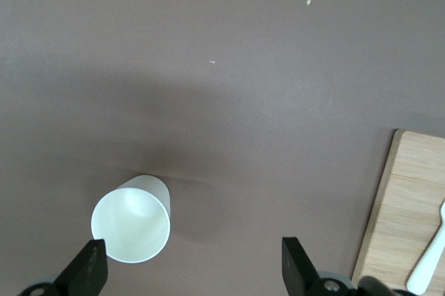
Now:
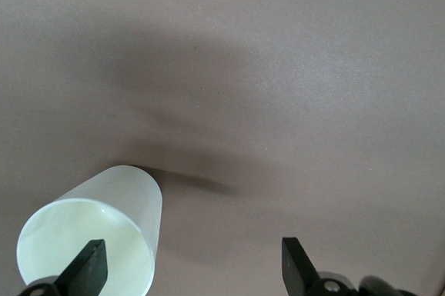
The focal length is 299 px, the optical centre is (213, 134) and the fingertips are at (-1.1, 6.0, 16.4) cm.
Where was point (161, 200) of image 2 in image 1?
[170, 196]
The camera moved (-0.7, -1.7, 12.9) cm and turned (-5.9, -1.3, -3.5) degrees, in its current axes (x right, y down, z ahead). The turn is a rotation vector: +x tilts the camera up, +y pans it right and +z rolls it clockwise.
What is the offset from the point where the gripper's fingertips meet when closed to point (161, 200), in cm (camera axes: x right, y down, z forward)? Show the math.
Match in image 1: (170, 196)
Lens distortion: small
Without the rotation = (170, 196) rotated by (5.9, 1.3, 3.5) degrees = (175, 162)
Disparity in y = 162 - 200 = -38 px
Pixels from centre = 162 - 134 = 28 px
Depth = (focal length * move down - pixels from centre * move ahead) / disparity = (299 * (-1.7) - 28 * 12.9) / (-38) = (-508.3 - 361.2) / (-38) = -869.5 / (-38) = 22.9 cm
Right of the camera = (x - centre x) * depth / focal length = (161 - 213) * 22.9 / 299 = -4.0 cm
Down from the camera = (y - centre y) * depth / focal length = (200 - 134) * 22.9 / 299 = 5.1 cm
Offset = (right, down, depth) - fingertips = (-4.0, 5.1, 22.9) - (-1.1, 6.0, 16.4) = (-2.9, -0.9, 6.5) cm
Between the fingers? no
